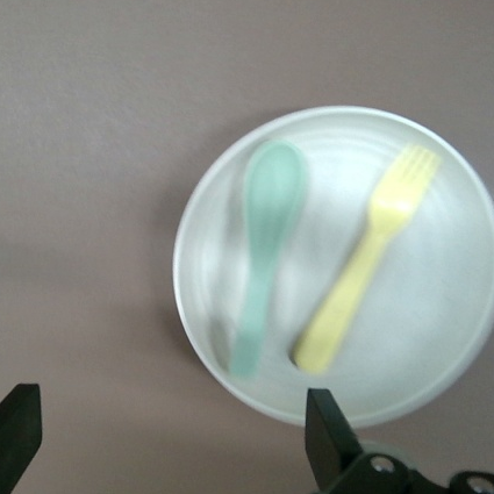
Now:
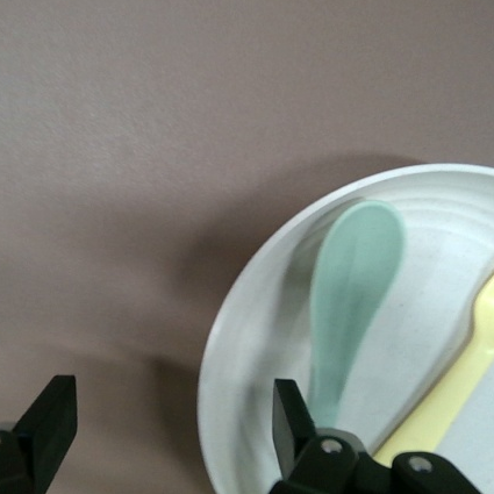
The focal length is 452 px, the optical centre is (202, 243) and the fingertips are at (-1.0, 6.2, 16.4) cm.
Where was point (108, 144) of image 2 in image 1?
[98, 128]
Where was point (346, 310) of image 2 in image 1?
[271, 220]
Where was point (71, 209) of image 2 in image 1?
[79, 176]
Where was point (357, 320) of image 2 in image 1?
[280, 226]
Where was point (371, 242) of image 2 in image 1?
[280, 172]
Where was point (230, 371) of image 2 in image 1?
[198, 275]
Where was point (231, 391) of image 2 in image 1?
[201, 289]
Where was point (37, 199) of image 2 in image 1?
[56, 171]
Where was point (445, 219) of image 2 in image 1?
[337, 147]
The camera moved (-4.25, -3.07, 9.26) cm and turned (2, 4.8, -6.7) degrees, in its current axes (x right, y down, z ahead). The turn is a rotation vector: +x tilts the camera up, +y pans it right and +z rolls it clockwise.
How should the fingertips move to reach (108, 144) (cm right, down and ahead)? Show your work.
In image 1: (98, 128)
Lens distortion: small
Without the rotation = (98, 128) rotated by (-2, -4.8, 6.7) degrees = (72, 129)
Parallax in x = 72 − 108 = -36 px
Pixels from centre = 72 − 202 = -130 px
Depth = (focal length × move right − pixels from centre × move ahead) ÷ parallax = (452 × (-4.25) − (-130) × 9.26) ÷ (-36) = (-1921 − (-1203.8)) ÷ (-36) = -717.2 ÷ (-36) = 19.9 cm
Right of the camera = (x − centre x) × depth ÷ focal length = (108 − 202) × 19.9 ÷ 452 = -4.1 cm
Down from the camera = (y − centre y) × depth ÷ focal length = (144 − 243) × 19.9 ÷ 452 = -4.4 cm
From the fingertips = (right, down, depth) − fingertips = (-4.1, -4.4, 19.9) − (-1.0, 6.2, 16.4) = (-3.1, -10.6, 3.5) cm
If I closed now, would that point be between the fingertips? no
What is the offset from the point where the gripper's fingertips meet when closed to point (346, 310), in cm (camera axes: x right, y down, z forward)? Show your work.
In image 1: (271, 220)
Lens distortion: small
Without the rotation = (271, 220) rotated by (-2, -4.8, 6.7) degrees = (234, 242)
Parallax in x = 234 − 346 = -112 px
Pixels from centre = 234 − 202 = 32 px
Depth = (focal length × move right − pixels from centre × move ahead) ÷ parallax = (452 × (-4.25) − 32 × 9.26) ÷ (-112) = (-1921 − 296.32) ÷ (-112) = -2217.32 ÷ (-112) = 19.8 cm
Right of the camera = (x − centre x) × depth ÷ focal length = (346 − 202) × 19.8 ÷ 452 = 6.3 cm
Down from the camera = (y − centre y) × depth ÷ focal length = (310 − 243) × 19.8 ÷ 452 = 2.9 cm
From the fingertips = (right, down, depth) − fingertips = (6.3, 2.9, 19.8) − (-1.0, 6.2, 16.4) = (7.3, -3.3, 3.4) cm
If I closed now, would that point be between the fingertips? no
